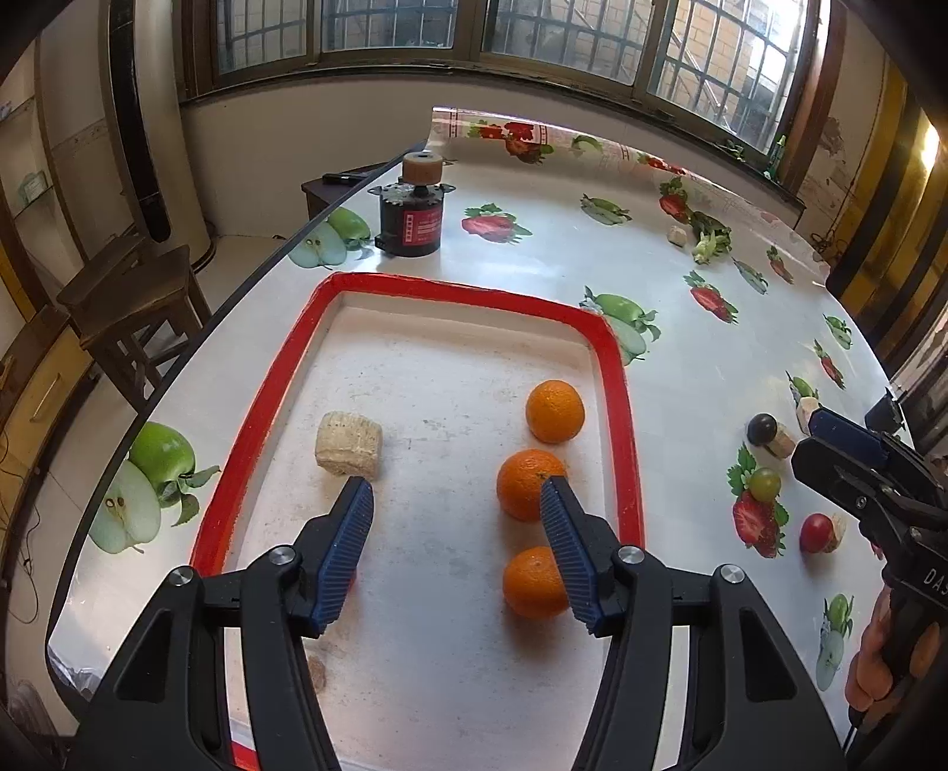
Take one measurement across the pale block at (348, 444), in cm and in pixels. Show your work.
Real span ~ 3.3 cm
Edge pixels: (315, 439), (382, 450)
Span in pixels = sqrt((382 - 315)**2 + (450 - 439)**2) = 68 px
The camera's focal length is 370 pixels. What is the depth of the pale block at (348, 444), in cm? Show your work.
Depth = focal length * real span / span in pixels = 370 * 3.3 / 68 = 18.0 cm
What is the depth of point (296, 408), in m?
0.208
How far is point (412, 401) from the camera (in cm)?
21.9
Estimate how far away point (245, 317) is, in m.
0.226
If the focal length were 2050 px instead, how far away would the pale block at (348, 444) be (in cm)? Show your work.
Depth = focal length * real span / span in pixels = 2050 * 3.3 / 68 = 99.5 cm
